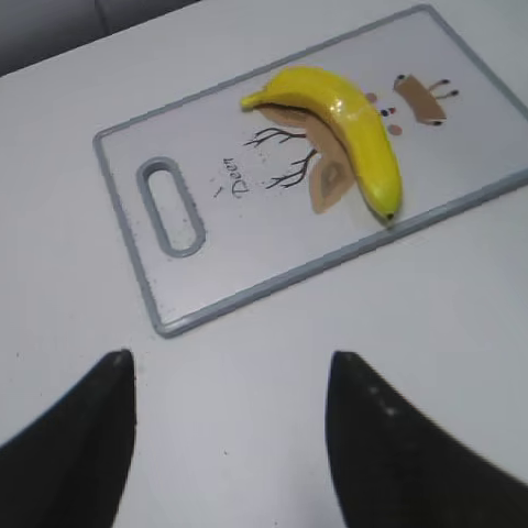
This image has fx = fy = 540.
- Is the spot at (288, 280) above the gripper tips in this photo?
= yes
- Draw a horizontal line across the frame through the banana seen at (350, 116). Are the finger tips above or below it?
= below
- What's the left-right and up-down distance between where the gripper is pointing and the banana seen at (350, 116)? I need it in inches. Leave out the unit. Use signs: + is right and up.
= +4.1, +0.7
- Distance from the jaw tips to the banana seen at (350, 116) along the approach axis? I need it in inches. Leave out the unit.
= 14.3
